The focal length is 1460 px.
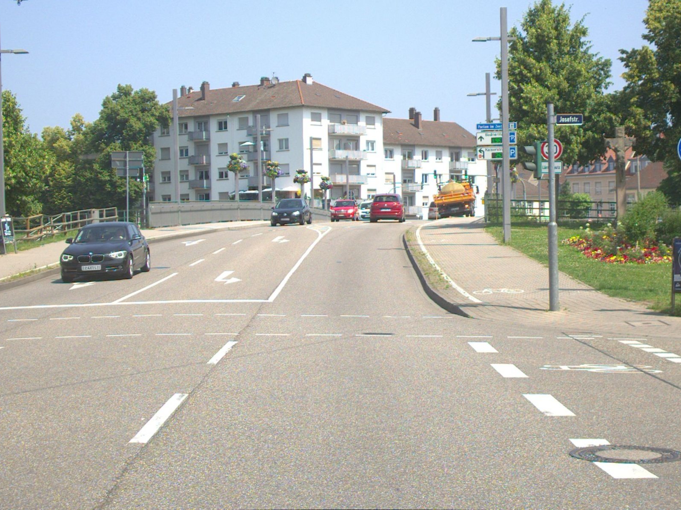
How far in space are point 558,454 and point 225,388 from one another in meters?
4.86

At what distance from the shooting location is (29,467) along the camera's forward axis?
9.60 meters

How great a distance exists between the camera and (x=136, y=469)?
9.51 m

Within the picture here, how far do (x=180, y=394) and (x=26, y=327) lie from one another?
1050 cm

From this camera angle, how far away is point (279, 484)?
894 cm

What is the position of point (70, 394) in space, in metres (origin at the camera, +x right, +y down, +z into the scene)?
(-2.54, 1.31, 13.78)

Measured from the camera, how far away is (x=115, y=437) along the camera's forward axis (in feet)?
35.8

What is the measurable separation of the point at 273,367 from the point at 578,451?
6.39 meters

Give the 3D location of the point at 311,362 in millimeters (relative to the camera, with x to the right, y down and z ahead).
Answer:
(-333, 1246, 16928)

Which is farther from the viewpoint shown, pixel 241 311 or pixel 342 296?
pixel 342 296

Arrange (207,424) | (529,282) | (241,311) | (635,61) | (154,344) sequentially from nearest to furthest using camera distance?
(207,424), (154,344), (241,311), (529,282), (635,61)

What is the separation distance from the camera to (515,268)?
36211 millimetres

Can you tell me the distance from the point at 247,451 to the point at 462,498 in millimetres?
2153

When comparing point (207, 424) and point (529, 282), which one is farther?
point (529, 282)

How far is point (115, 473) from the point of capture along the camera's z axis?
9328mm

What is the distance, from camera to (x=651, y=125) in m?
56.9

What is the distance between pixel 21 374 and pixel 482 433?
6405 millimetres

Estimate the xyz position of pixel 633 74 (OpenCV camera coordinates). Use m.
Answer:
(11.44, -7.02, 56.83)

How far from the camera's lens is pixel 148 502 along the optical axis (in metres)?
8.35

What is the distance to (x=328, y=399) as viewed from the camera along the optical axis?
1328cm

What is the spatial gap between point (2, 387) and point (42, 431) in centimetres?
334

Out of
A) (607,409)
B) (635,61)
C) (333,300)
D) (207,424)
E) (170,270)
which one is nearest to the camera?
(207,424)
